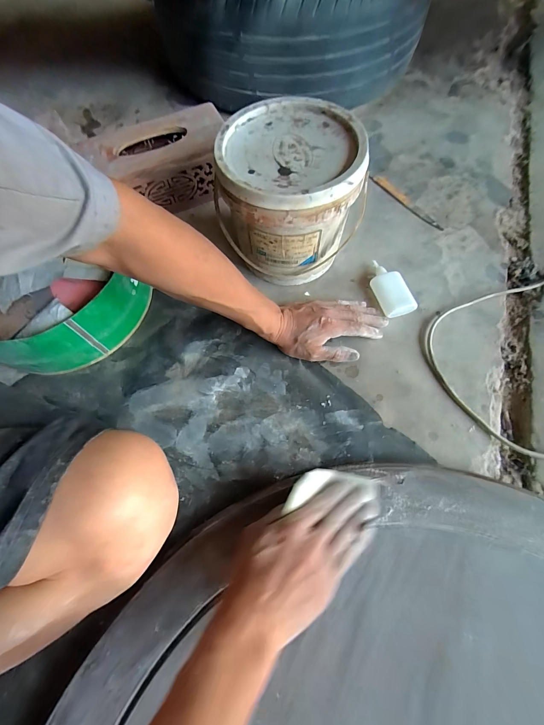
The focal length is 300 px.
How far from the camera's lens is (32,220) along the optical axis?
195 mm

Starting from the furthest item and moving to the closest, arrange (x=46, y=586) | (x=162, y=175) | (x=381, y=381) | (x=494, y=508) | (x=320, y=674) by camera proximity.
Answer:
(x=162, y=175) → (x=381, y=381) → (x=494, y=508) → (x=320, y=674) → (x=46, y=586)

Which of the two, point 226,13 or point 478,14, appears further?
point 478,14

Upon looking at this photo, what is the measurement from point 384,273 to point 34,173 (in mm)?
435

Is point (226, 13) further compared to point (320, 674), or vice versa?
point (226, 13)

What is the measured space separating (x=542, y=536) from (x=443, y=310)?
1.017ft

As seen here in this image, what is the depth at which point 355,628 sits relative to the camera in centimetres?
29.8

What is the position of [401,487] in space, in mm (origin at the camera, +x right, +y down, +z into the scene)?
(152, 147, 353)

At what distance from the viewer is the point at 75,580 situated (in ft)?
0.77

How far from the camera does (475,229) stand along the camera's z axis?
53.7 cm

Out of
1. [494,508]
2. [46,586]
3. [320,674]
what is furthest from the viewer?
[494,508]

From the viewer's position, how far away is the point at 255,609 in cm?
25.3

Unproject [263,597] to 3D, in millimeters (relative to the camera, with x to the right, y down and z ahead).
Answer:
(-7, 203, 260)

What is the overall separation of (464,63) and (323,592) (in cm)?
111.1

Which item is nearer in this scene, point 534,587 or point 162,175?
point 534,587

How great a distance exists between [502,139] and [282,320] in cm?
65.4

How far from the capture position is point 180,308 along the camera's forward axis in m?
0.49

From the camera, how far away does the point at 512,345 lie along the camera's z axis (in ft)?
1.53

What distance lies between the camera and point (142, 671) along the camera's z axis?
29.3 centimetres

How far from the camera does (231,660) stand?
226 mm

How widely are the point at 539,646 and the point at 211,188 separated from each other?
0.76 meters

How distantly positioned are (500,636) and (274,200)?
0.51 metres

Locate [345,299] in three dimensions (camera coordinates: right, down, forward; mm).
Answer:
(116, -100, 476)
